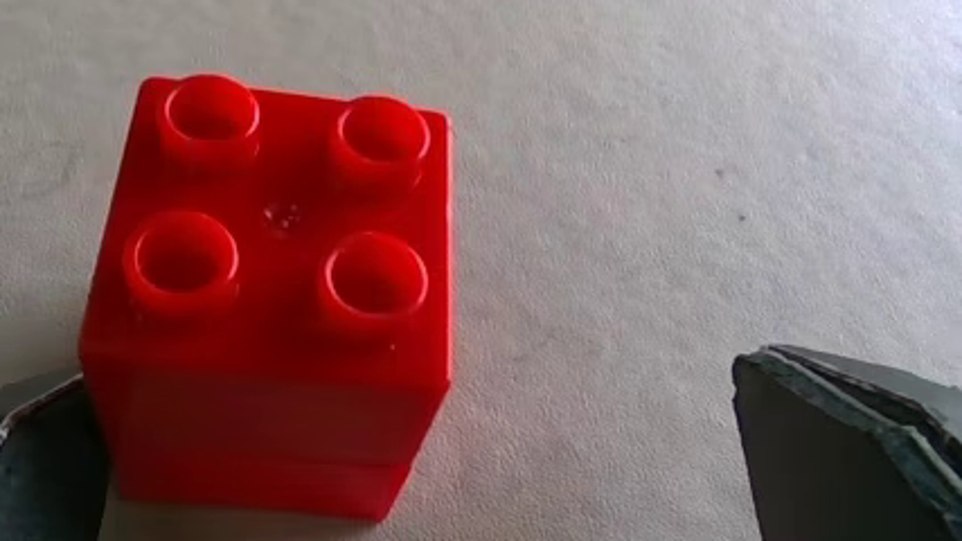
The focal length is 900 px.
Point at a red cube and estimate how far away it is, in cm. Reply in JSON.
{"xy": [269, 323], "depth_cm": 7.8}
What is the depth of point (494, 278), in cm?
12.0
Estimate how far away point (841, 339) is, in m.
0.122
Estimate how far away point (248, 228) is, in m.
0.079
